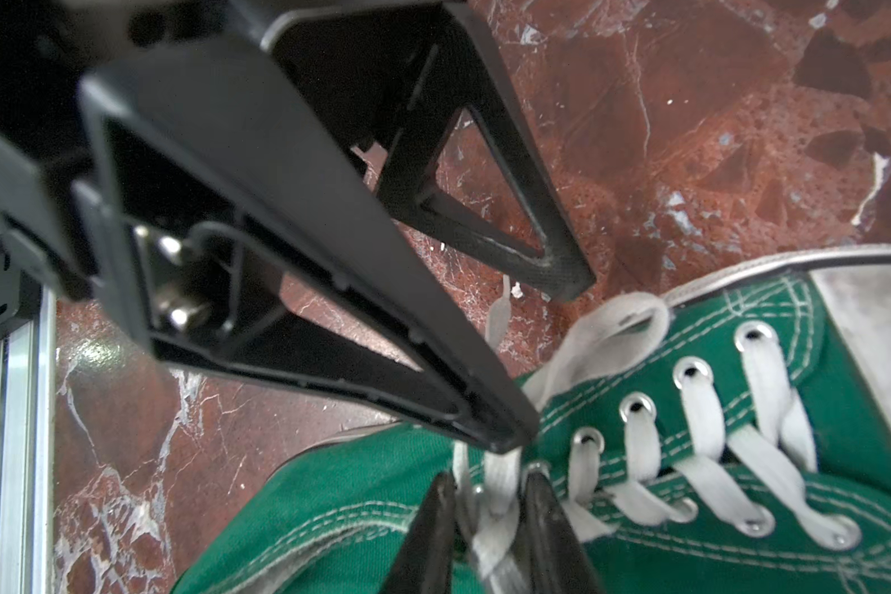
distance, fingertips to the top eyelets at <585, 436> (centimeters):
3.5
